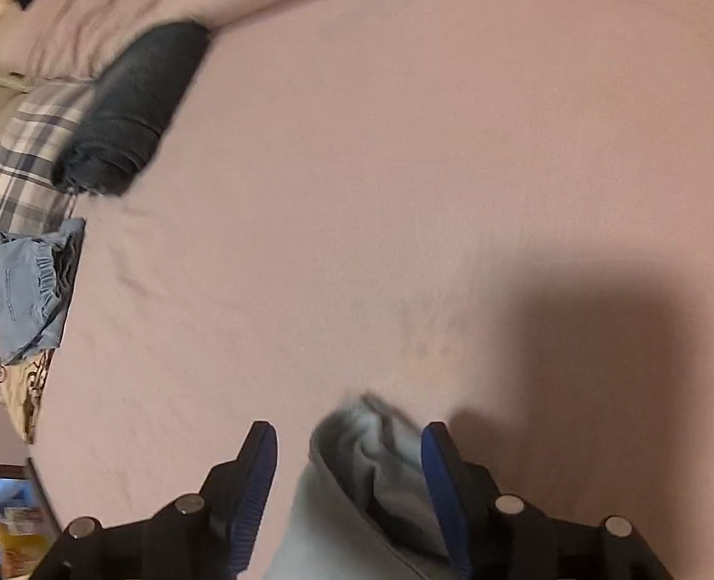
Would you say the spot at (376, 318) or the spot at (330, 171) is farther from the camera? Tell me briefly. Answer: Probably the spot at (330, 171).
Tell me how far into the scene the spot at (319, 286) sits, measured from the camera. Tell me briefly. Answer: The spot at (319, 286) sits about 7.5 in away.
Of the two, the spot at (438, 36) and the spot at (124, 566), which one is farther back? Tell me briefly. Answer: The spot at (438, 36), by depth.
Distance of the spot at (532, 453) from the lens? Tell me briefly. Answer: I'd say 4.7 in.
